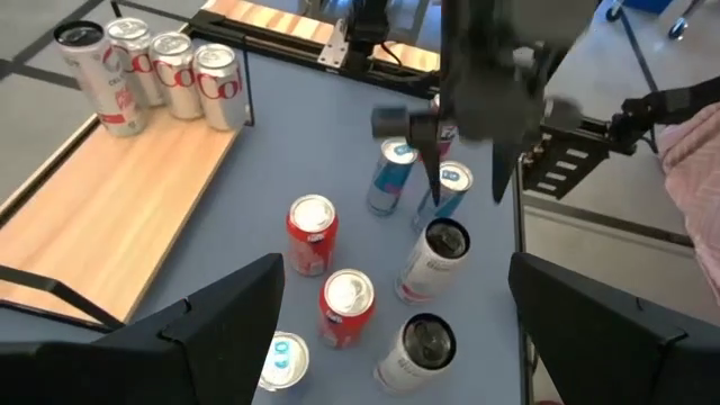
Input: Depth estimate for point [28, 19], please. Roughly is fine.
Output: 198 cm.
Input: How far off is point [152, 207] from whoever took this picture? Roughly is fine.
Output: 51 cm.
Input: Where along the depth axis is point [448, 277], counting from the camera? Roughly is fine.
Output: 45 cm.
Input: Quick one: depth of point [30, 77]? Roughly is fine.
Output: 175 cm.
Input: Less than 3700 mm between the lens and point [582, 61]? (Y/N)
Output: Y.
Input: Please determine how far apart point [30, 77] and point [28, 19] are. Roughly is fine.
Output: 51 cm.
